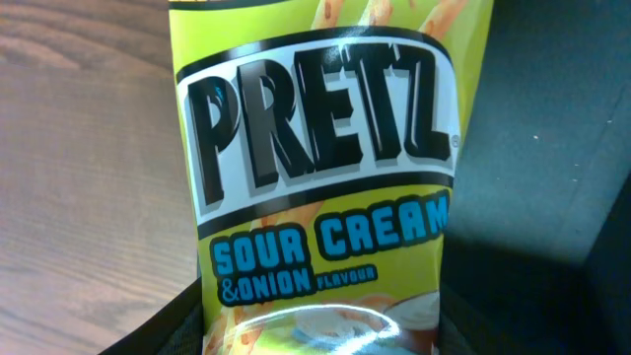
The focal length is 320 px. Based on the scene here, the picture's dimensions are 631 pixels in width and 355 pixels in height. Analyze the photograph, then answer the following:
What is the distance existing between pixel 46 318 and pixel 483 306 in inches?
15.01

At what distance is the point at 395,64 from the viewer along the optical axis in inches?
2.47

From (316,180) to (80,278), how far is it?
30.8 centimetres

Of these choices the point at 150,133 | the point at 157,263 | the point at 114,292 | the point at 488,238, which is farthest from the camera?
the point at 114,292

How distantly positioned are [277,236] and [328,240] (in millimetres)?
10

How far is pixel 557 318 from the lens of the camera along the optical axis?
19.2cm

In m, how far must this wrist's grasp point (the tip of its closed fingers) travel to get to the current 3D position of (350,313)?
0.04

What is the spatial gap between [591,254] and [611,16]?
0.12 metres

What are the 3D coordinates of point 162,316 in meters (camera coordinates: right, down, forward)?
(-0.032, 0.030, 0.068)

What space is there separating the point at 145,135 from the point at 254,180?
7.31 inches

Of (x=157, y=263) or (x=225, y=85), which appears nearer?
(x=225, y=85)

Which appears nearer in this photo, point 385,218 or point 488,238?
point 385,218

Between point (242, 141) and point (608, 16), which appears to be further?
point (608, 16)

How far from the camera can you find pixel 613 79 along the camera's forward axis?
152 millimetres

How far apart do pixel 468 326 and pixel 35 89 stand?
293 mm

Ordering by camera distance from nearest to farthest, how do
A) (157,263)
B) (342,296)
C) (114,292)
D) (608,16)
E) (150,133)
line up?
(342,296)
(608,16)
(150,133)
(157,263)
(114,292)

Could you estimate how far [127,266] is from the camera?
259 mm

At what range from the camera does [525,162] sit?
17.1 cm

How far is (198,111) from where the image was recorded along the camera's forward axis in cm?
6.7

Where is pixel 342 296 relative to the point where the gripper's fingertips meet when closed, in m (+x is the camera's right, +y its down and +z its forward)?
(0.006, -0.012, -0.033)

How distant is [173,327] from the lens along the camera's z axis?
0.07 meters

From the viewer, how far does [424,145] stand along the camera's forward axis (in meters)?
0.06

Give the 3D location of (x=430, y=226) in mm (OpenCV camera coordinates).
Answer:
(23, 10, 63)

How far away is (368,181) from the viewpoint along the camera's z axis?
0.06 metres

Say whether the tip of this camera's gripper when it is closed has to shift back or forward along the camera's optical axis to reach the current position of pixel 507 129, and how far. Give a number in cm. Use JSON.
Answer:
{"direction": "forward", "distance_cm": 7.3}

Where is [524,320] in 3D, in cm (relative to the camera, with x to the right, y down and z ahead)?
(13.3, 9.1, 19.9)

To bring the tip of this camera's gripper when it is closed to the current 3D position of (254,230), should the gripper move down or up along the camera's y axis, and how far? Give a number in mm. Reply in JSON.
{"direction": "up", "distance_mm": 24}
